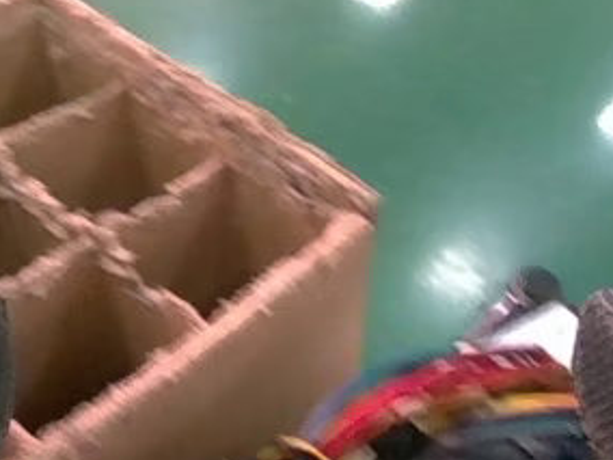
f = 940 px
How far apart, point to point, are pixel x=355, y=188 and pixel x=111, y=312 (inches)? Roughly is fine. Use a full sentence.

The distance separating pixel x=355, y=188 and pixel x=111, y=312 is roughly 5 inches.

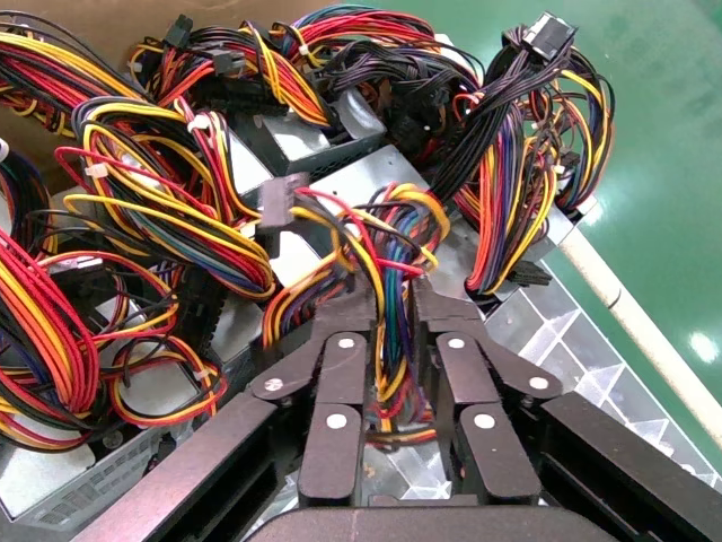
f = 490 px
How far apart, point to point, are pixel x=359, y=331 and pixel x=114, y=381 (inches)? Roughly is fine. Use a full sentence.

The distance separating pixel x=359, y=331 and pixel x=114, y=381 is roughly 6 inches.

